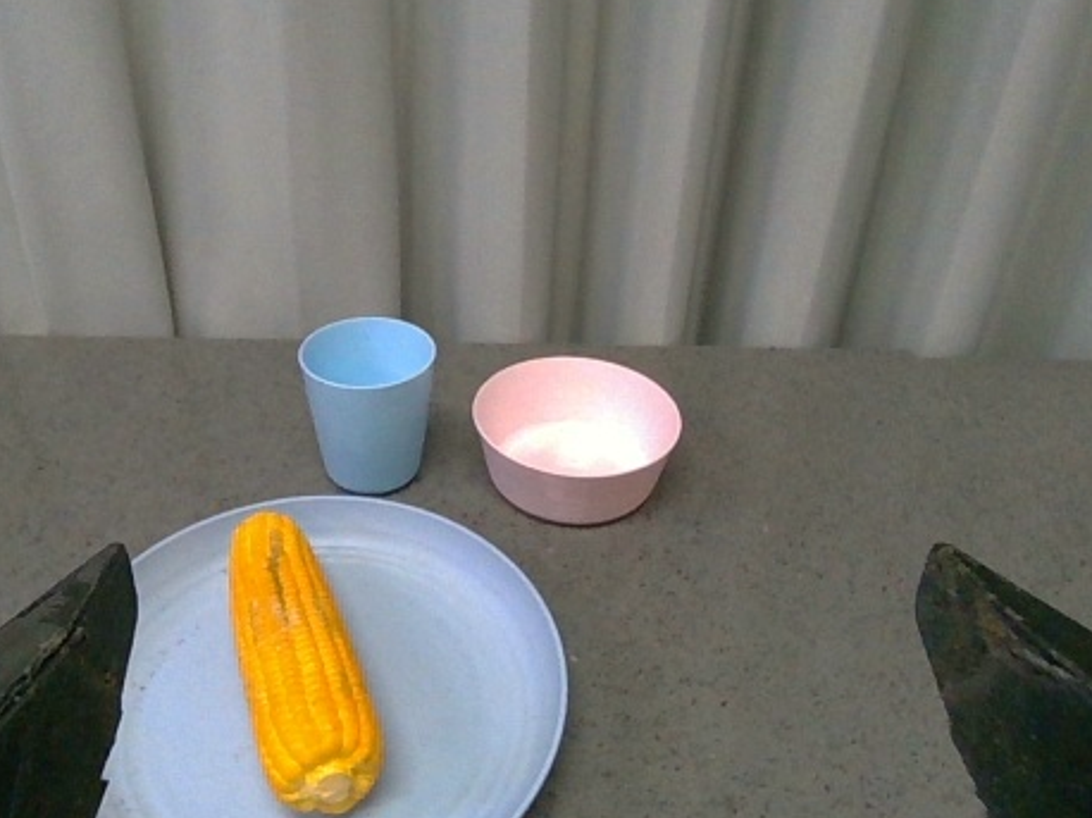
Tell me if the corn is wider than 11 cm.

No

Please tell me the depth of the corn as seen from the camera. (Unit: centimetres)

37.3 cm

